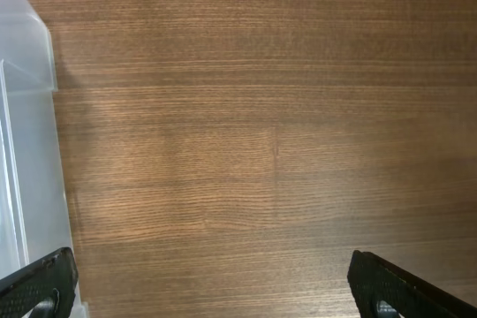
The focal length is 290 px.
Lining the jaws up with the container at pixel (x=3, y=34) requires a translation of 127 mm to the left and 68 mm up.
Along the gripper's pointing direction, the container at pixel (x=3, y=34) lies ahead of the fingertips by 108 mm.
